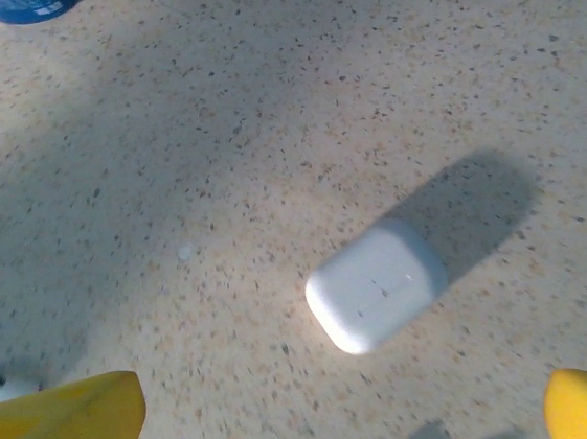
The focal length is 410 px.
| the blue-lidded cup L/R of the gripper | Left |
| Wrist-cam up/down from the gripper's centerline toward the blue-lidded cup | Up |
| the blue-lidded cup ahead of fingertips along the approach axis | 20.2 cm |
